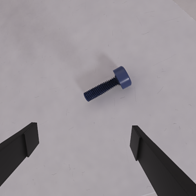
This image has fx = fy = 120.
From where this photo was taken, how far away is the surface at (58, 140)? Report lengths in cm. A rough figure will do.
24 centimeters

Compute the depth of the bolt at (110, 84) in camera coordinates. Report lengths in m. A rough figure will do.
0.21 meters

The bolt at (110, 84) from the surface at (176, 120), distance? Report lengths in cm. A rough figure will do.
12 centimeters

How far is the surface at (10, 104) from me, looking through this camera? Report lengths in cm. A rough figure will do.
31 centimeters

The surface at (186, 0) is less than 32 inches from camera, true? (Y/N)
N

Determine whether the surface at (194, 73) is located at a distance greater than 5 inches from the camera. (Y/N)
Y

